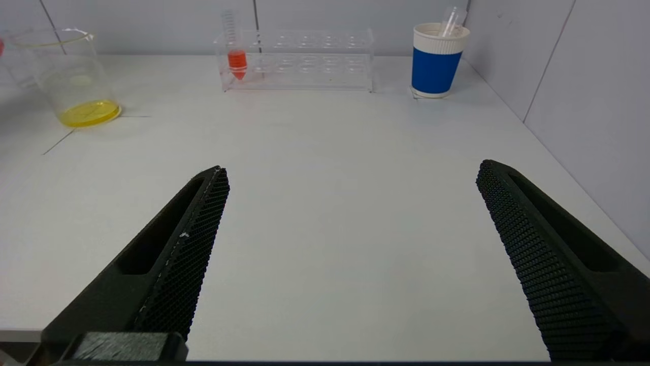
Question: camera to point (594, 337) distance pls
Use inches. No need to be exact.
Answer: Point (594, 337) sits about 3in away.

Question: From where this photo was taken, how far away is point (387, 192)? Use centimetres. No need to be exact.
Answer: 33cm, roughly.

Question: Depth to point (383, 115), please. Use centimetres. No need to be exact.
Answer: It's roughly 46cm from the lens.

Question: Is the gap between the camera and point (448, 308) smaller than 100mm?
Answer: no

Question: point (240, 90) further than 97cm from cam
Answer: no

